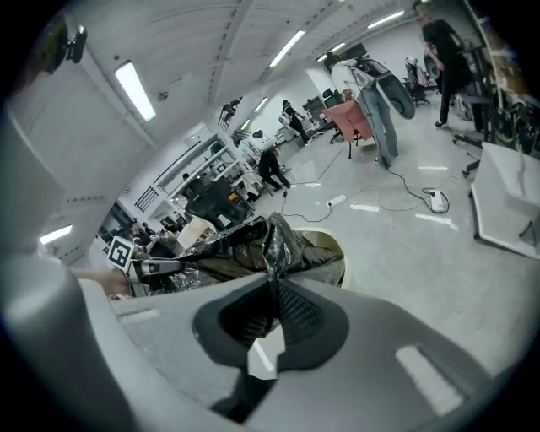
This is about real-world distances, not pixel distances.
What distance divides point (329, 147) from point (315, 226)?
8.130 ft

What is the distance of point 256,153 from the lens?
2.061 metres

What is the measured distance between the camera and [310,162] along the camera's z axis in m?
2.790

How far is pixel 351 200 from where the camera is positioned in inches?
48.93

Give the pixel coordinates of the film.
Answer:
(275, 245)

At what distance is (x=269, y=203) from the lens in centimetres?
253.1

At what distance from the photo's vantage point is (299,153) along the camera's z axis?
4057mm

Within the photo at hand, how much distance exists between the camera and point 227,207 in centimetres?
155.3

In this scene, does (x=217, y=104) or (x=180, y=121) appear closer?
(x=180, y=121)

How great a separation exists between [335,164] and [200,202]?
7.132ft

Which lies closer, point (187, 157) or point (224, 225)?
point (224, 225)

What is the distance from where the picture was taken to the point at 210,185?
1.318m

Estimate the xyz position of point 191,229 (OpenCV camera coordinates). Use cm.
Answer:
(-140.0, 26.9, 197.5)

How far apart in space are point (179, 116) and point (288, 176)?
3244 mm

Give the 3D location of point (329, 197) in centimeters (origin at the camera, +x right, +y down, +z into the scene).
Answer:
(72.0, -20.8, 152.7)

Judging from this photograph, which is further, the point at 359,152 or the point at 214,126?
the point at 214,126

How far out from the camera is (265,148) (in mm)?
1937

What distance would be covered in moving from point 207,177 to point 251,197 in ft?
4.024
